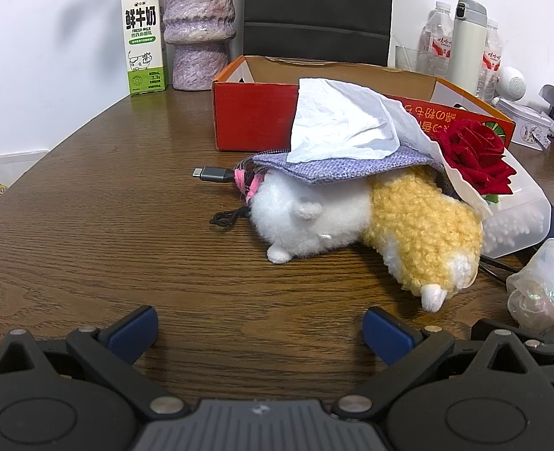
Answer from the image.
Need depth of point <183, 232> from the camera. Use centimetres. Approximately 20.6 centimetres
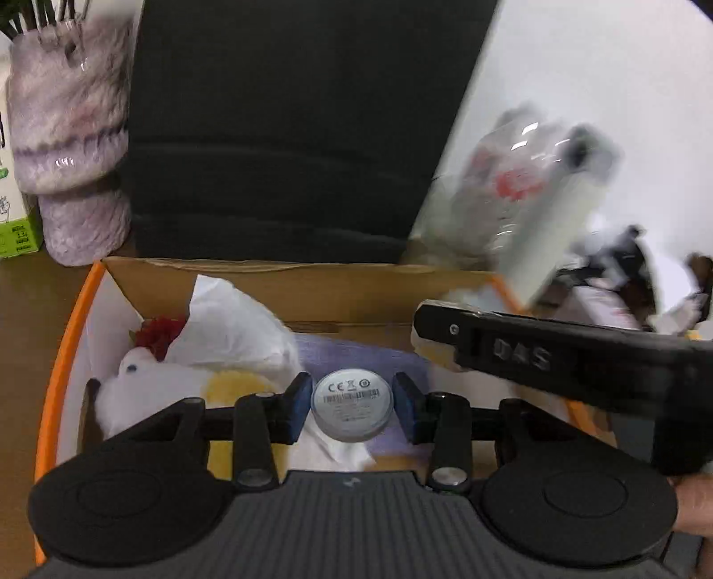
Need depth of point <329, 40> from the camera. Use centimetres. Approximately 17.7 centimetres
